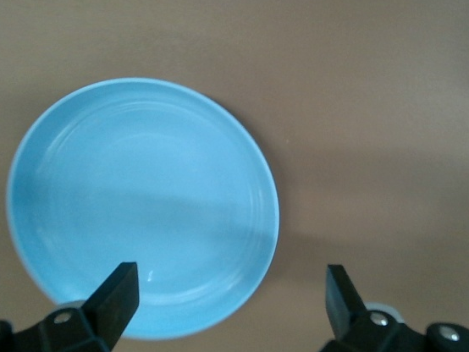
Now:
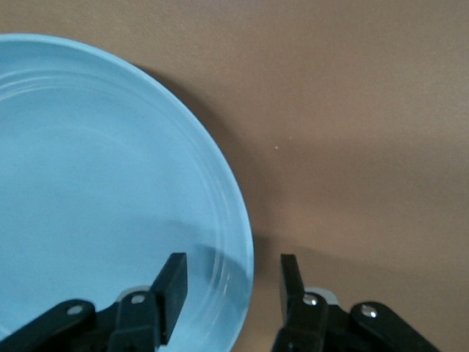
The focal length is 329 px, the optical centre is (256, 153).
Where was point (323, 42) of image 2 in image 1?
[315, 70]
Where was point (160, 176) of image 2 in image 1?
[214, 164]
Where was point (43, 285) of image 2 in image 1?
[133, 248]
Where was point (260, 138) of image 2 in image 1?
[278, 134]
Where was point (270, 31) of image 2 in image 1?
[280, 65]
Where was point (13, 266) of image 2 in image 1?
[111, 236]
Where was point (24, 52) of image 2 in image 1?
[122, 89]
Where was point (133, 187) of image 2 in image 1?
[195, 173]
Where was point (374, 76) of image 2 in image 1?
[349, 90]
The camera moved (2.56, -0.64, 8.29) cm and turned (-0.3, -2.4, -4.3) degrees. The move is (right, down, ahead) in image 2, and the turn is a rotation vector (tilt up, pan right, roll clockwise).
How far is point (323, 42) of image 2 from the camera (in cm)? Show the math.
In image 1: (315, 70)
Lens distortion: small
With the camera's turn undone = (315, 70) rotated by (0.3, 2.4, 4.3) degrees = (336, 73)
Disparity in y = 73 − 42 = 31 px
Pixels from centre = 73 − 153 = -80 px
Depth = (focal length × move down − pixels from centre × move ahead) ÷ disparity = (329 × (-0.64) − (-80) × 8.29) ÷ 31 = (-210.56 − (-663.2)) ÷ 31 = 452.64 ÷ 31 = 14.6 cm
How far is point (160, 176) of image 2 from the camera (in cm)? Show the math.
In image 1: (214, 164)
Lens distortion: small
With the camera's turn undone = (214, 164) rotated by (0.3, 2.4, 4.3) degrees = (227, 160)
Disparity in x = 227 − 160 = 67 px
Pixels from centre = 227 − 256 = -29 px
Depth = (focal length × move right − pixels from centre × move ahead) ÷ disparity = (329 × 2.56 − (-29) × 8.29) ÷ 67 = (842.24 − (-240.41)) ÷ 67 = 1082.65 ÷ 67 = 16.2 cm
